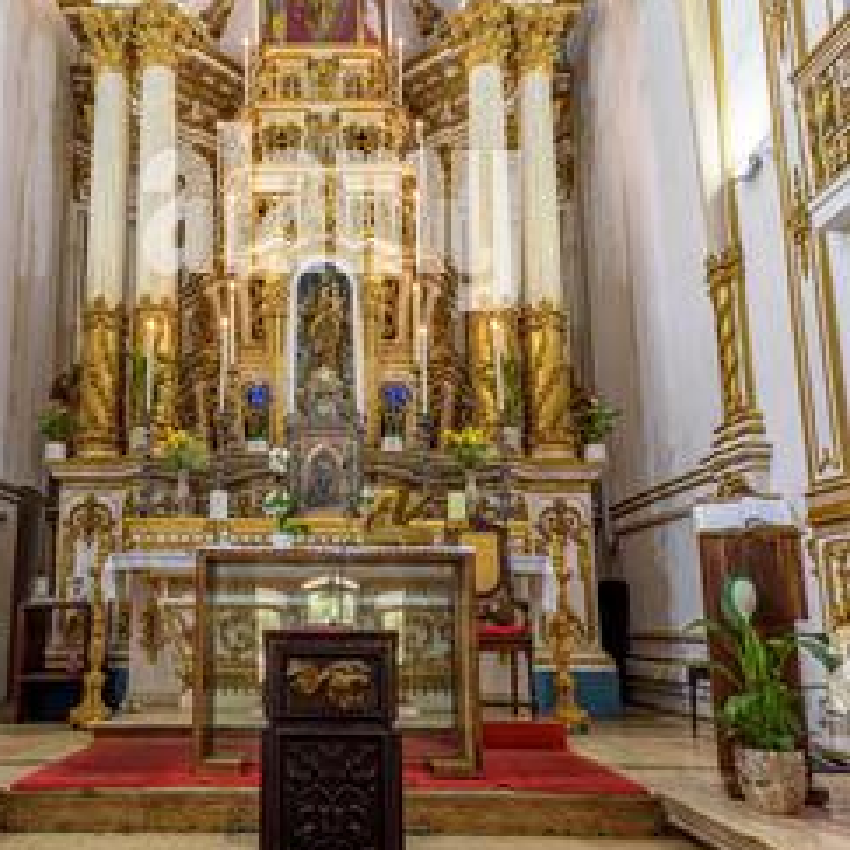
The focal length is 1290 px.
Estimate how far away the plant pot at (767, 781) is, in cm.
447.9
